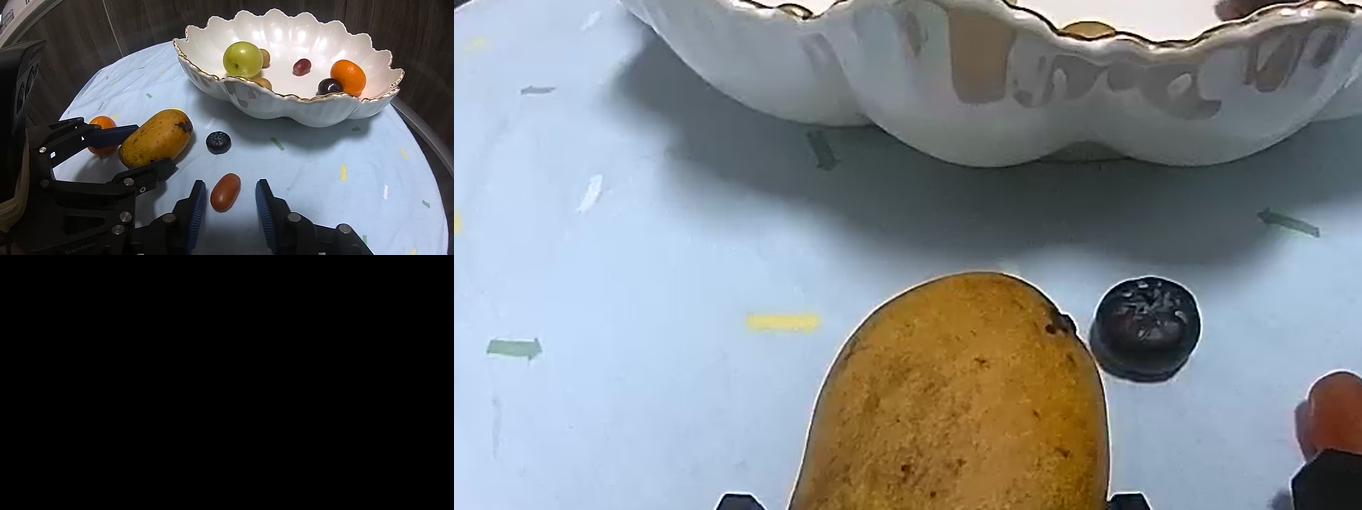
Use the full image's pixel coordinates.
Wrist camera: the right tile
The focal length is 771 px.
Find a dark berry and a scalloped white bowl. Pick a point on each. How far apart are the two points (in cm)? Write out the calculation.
Dark berry: at (1146, 327), depth ≈ 14.4 cm
Scalloped white bowl: at (1194, 117), depth ≈ 13.2 cm
Offset across the image ≈ 3.9 cm
Depth offset = 14.4 - 13.2 = 1.2 cm
Total distance = √(offset across the image² + depth offset²) = √(3.9² + 1.2²) = 4.1 cm
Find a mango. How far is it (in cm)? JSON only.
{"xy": [936, 504], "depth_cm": 10.1}
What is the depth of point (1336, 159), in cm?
18.3
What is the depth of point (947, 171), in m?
0.190
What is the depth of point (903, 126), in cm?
14.6
